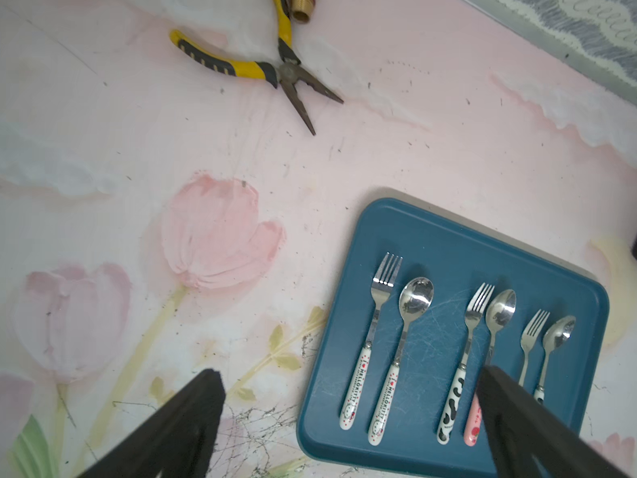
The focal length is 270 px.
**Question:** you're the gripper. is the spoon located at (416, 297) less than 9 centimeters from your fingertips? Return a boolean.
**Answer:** False

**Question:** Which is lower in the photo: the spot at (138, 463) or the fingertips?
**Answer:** The spot at (138, 463)

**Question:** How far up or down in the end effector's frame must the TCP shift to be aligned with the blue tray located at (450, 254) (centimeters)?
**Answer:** Down 8 centimeters

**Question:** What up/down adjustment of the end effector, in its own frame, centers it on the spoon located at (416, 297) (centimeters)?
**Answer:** Down 10 centimeters

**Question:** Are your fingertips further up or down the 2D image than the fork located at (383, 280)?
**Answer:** Down

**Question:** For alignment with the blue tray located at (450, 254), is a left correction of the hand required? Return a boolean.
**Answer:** False

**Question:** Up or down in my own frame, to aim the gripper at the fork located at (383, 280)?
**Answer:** Down

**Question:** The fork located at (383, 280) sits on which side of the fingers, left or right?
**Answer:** Right

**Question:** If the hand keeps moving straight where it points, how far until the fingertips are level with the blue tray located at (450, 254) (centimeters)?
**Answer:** Approx. 21 centimeters

